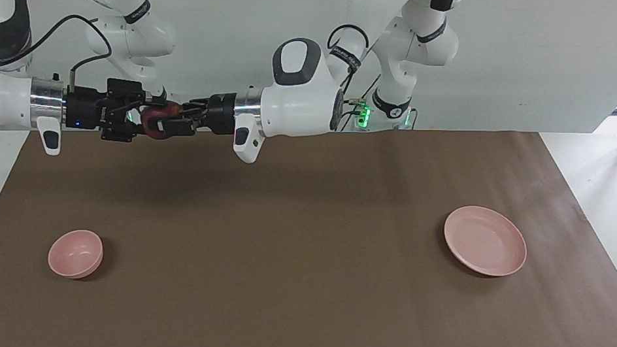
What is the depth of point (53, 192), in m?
1.099
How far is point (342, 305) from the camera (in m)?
0.918
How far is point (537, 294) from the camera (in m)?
0.940
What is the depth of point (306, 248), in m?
1.005
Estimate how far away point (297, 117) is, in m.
0.662
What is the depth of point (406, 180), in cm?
113.3
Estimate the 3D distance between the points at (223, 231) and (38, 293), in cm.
44.9
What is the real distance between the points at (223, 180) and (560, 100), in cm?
183.1
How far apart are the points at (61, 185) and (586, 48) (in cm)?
215.7
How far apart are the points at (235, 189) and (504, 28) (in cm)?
140.1
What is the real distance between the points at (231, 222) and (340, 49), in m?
0.493
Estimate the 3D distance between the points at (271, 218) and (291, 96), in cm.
45.2
